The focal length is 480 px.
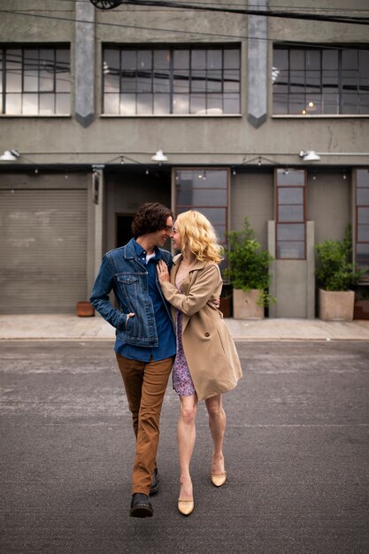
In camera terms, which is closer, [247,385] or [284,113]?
[247,385]

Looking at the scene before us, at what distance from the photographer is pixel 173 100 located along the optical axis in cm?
1503

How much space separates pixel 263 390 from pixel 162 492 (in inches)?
124

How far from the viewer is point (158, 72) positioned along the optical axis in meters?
15.1

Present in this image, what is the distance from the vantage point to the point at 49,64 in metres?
15.1

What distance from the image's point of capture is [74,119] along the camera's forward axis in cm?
1473

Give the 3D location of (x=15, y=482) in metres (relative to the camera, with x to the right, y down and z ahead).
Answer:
(-1.35, 1.64, 3.83)

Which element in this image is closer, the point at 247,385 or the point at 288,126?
the point at 247,385

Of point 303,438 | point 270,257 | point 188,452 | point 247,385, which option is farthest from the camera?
point 270,257

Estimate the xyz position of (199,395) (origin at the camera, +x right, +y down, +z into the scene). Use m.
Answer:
(0.11, 0.86, 3.49)

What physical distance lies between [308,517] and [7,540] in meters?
2.00

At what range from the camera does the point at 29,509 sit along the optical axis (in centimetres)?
341

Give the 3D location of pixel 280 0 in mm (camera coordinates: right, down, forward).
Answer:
(2899, -8389, 14531)

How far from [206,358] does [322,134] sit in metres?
12.9

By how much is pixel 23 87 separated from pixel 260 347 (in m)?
11.3

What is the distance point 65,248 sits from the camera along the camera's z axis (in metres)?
15.4

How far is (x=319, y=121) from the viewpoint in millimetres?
14719

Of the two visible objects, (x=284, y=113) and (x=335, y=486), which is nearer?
(x=335, y=486)

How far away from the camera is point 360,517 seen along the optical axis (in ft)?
10.9

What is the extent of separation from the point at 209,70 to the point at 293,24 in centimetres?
282

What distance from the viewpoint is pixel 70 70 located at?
14.9 m

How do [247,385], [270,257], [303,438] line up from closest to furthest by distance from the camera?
[303,438], [247,385], [270,257]

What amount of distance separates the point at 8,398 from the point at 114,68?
11972 millimetres
